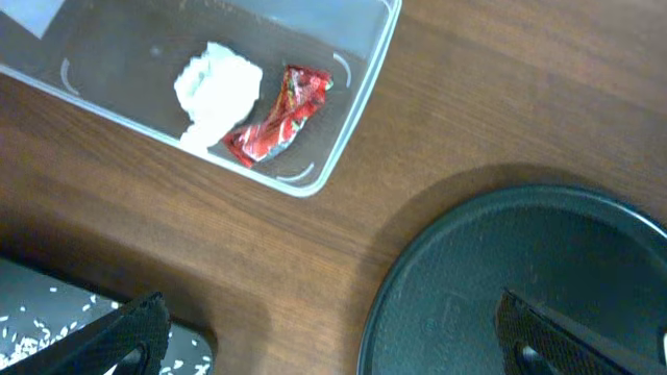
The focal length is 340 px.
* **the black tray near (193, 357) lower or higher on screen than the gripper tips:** lower
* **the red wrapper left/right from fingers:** left by 0.048 metres
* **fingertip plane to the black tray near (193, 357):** 0.123 metres
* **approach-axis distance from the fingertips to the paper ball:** 0.245 metres
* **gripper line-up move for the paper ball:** left by 0.107 metres; up by 0.018 metres
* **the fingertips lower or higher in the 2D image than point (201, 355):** higher
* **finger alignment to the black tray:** left by 0.120 metres; down by 0.185 metres
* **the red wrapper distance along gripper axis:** 0.217 metres
